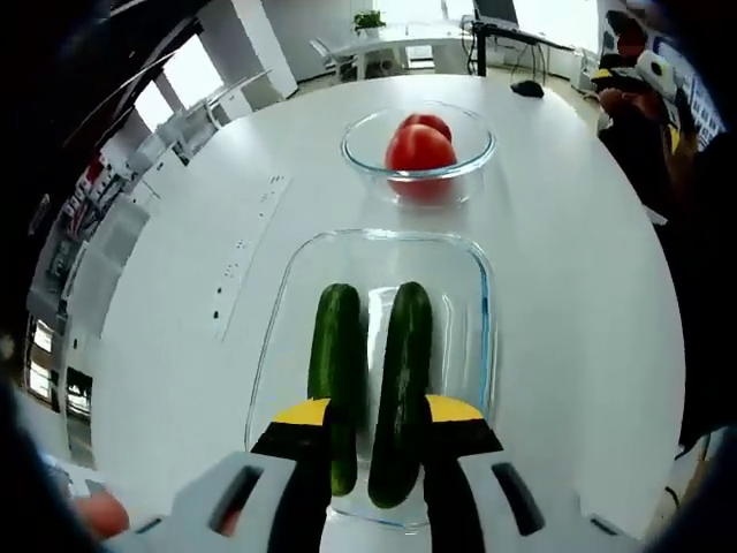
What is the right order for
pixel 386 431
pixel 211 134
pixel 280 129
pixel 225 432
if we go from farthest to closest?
pixel 211 134
pixel 280 129
pixel 225 432
pixel 386 431

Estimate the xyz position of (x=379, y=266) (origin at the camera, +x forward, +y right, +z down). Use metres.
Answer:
(0.227, 0.002, -0.012)

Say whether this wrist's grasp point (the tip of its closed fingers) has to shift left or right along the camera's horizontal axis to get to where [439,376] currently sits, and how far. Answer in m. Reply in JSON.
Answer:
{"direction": "right", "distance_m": 0.050}

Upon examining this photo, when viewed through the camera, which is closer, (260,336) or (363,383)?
(363,383)

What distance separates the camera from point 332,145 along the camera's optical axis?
35.7 cm

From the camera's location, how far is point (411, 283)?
174mm

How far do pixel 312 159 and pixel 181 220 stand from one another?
0.339 metres

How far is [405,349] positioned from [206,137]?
2648 mm

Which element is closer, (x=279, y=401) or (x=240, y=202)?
(x=279, y=401)

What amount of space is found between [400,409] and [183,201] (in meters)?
0.659

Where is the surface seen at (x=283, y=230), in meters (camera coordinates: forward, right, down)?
(0.280, -0.115, -0.060)

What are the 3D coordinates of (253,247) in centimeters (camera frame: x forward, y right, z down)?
(28.1, -15.7, -4.2)

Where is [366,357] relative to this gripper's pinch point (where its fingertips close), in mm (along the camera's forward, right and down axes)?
(63, -5, 11)

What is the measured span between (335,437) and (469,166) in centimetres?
22.3

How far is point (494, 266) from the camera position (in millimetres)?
202

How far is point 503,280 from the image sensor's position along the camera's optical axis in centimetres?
19.4

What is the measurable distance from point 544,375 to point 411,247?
167 mm

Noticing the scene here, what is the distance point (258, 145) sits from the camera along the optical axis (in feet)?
1.484

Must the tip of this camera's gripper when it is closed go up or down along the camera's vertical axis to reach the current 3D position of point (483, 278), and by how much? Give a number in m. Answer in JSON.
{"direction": "up", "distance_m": 0.052}

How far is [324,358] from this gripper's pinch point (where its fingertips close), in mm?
46

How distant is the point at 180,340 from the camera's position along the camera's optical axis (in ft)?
0.793

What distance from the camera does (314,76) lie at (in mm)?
3263

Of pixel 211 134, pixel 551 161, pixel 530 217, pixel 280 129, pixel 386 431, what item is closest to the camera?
pixel 386 431

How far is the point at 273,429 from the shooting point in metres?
0.075

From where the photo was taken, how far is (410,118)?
230mm

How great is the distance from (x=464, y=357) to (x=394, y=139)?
7.69 inches
